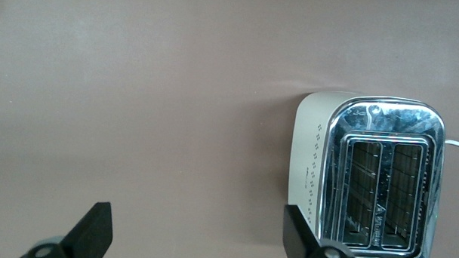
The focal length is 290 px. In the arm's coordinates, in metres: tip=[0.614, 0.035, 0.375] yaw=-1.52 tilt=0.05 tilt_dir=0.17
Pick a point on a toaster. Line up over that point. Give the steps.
Toaster: pixel (368, 171)
Going straight down, the gripper lands at: (212, 124)
Offset right in the image ≈ 0.208 m
Offset up in the image ≈ -0.044 m
Image right, in the arm's axes = (cos(yaw), sin(yaw)) = (cos(-1.52), sin(-1.52)) = (0.051, -0.999)
Image up, in the arm's axes = (-sin(yaw), cos(yaw)) = (0.999, 0.051)
Move = offset right * image right + offset up * image up = 0.208 * (0.051, -0.999) + (-0.044) * (0.999, 0.051) = (-0.033, -0.210) m
Goal = tip + move = (0.614, 0.035) + (-0.033, -0.210) = (0.581, -0.175) m
Length of the move = sqrt((-0.033)^2 + (-0.210)^2) = 0.213 m
Lined up before the move (within 0.02 m)? 0.213 >= 0.02, so no
